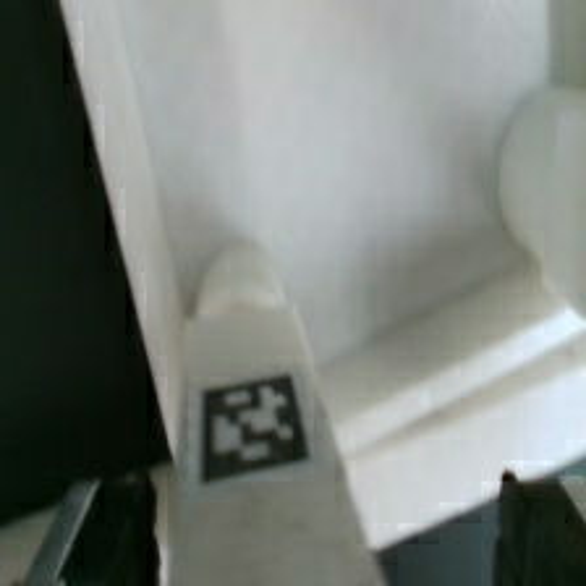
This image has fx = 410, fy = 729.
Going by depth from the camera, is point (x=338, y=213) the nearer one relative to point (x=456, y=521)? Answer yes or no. Yes.
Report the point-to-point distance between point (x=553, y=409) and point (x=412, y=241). 5.9 cm.
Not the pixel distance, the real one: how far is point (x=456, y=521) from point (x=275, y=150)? 12.3 cm.
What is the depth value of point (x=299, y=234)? 15.2 cm.
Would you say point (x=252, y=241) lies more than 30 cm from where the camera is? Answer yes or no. No.
